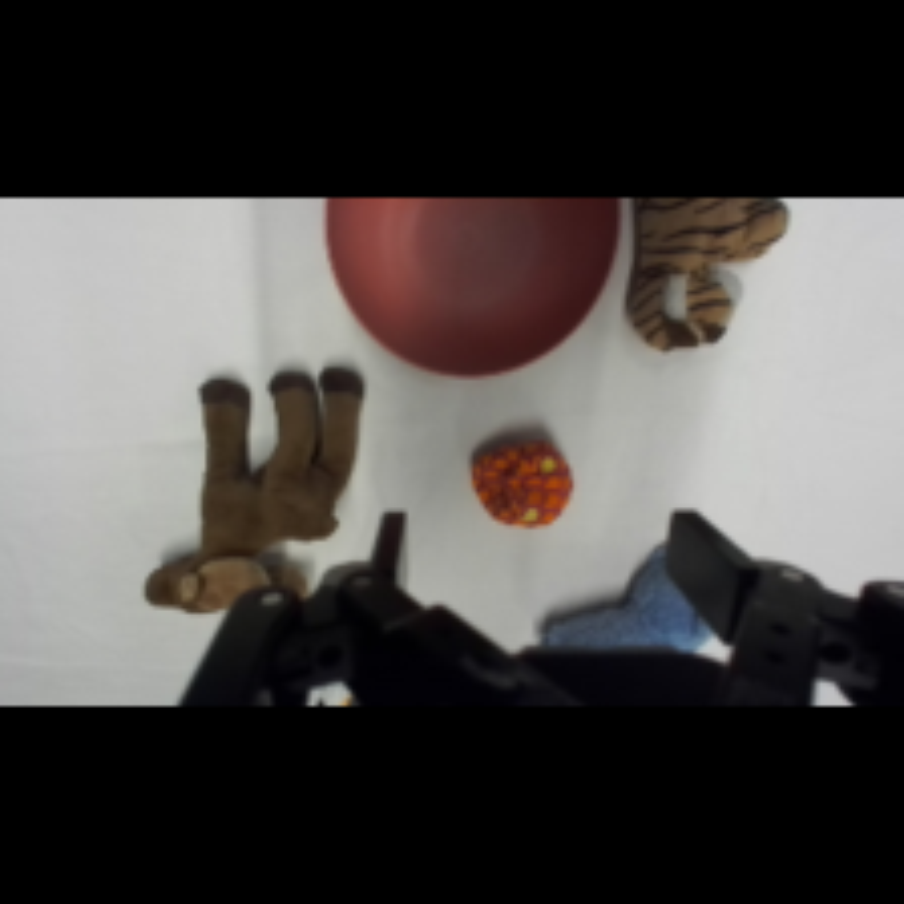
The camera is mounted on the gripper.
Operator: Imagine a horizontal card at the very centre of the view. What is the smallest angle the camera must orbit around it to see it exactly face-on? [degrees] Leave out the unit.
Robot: 19
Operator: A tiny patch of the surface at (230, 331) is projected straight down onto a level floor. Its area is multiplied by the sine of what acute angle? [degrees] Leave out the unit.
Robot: 90
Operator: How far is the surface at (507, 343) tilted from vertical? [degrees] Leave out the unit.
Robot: 30
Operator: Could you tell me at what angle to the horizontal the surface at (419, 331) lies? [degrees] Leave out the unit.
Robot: 59
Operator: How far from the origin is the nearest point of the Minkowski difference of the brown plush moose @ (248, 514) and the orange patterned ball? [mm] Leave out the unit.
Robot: 90
